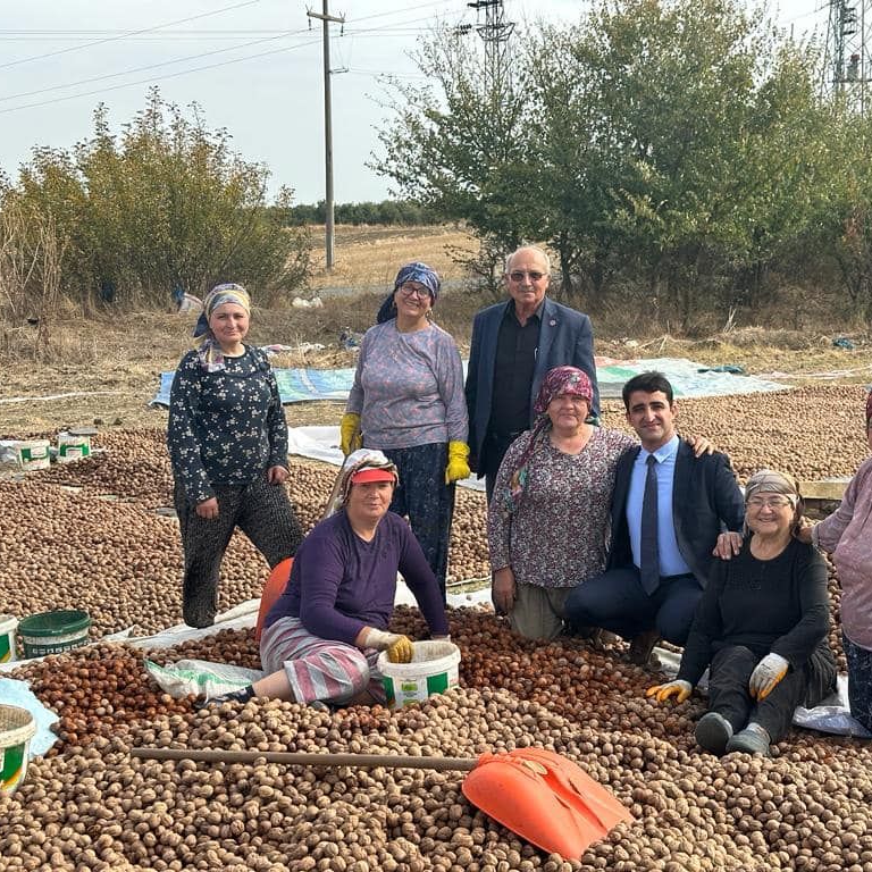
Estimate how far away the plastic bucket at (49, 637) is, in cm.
488.7
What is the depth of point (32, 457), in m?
8.852
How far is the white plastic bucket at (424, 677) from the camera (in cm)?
382.4
